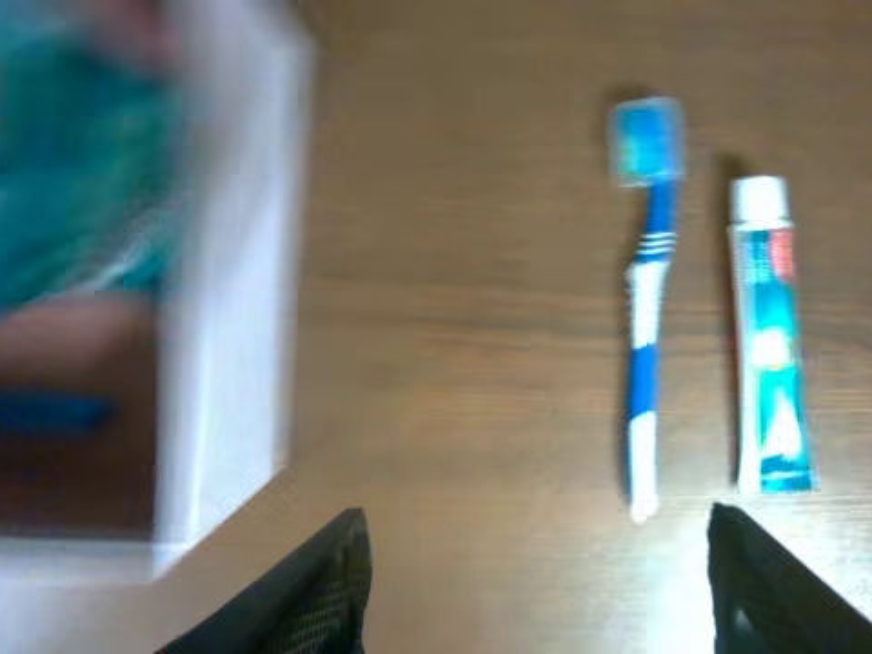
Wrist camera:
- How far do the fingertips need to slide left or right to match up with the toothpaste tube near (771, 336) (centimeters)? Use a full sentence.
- With respect to the gripper tips, the lateral displacement of the toothpaste tube near (771, 336) is 10.7 cm to the right.
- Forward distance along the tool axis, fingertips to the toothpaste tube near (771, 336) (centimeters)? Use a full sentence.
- To be level with the toothpaste tube near (771, 336), the gripper must still advance 16.2 cm.
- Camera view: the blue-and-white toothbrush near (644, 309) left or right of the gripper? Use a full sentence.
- Relative to the end effector, the blue-and-white toothbrush near (644, 309) falls on the right.
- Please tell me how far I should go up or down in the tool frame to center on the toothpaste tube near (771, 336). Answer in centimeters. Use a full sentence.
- In gripper coordinates, the vertical correction needed to align with the toothpaste tube near (771, 336) is 4.1 cm down.
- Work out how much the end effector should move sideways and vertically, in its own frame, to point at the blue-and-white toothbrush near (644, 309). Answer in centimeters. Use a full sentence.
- The sideways and vertical offset from the gripper's axis to the blue-and-white toothbrush near (644, 309) is 5.2 cm to the right and 3.2 cm down.
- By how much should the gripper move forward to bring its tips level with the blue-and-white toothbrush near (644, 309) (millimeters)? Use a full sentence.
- Ignoring sideways offset, the blue-and-white toothbrush near (644, 309) is ahead of the fingertips along the approach axis by 170 mm.
